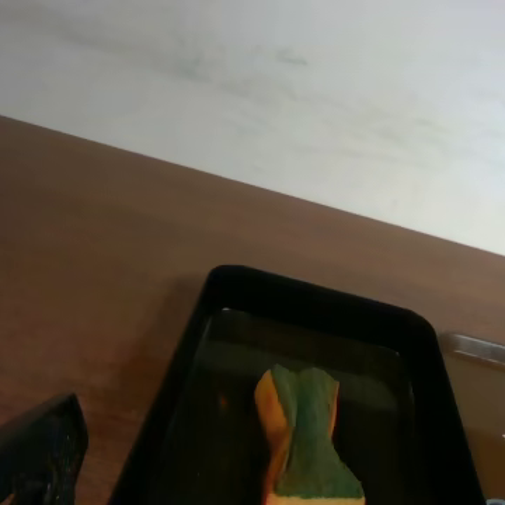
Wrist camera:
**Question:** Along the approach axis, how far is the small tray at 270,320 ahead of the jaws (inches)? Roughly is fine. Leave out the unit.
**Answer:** 10

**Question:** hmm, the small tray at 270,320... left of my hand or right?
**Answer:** left

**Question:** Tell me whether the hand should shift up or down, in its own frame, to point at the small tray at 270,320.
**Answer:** down

